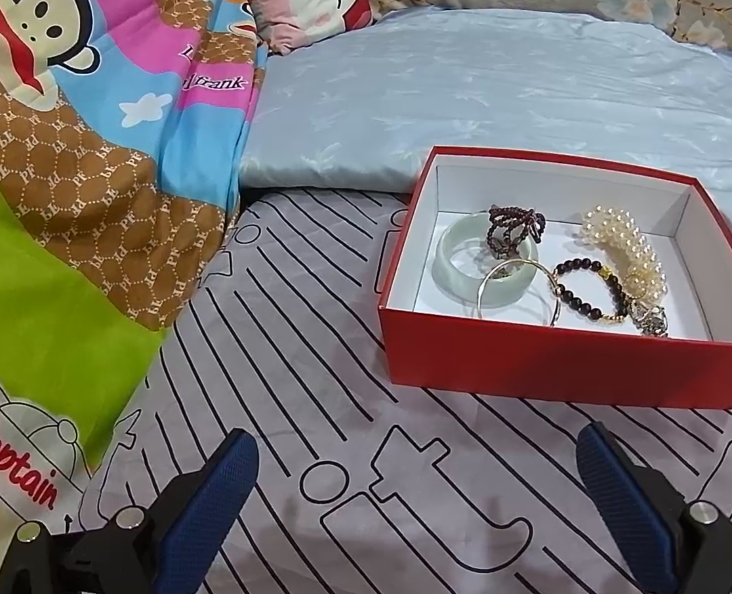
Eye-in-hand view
(1) Tell me the distance from the viewpoint to point column 215, row 52.
Solution: It's 53.5cm away.
(2) Looking at this photo, is point column 284, row 185 or point column 657, row 501 farther from where the picture was taken?
Solution: Point column 284, row 185 is the farther one.
(3) what depth is point column 609, row 555 at
Solution: Around 15.2cm.
(4) Point column 448, row 9 — depth?
Solution: About 87.2cm from the camera.
(5) What is the distance between the camera and point column 228, row 114?
Solution: That's 43.6cm.
(6) how far apart point column 657, row 501 and point column 541, row 336
Solution: About 12.4cm.
(7) dist point column 609, row 555 to point column 448, row 9?
Solution: Just about 113.3cm.
(8) Find the distance between point column 541, row 336 and the camera.
Solution: Looks like 18.0cm.
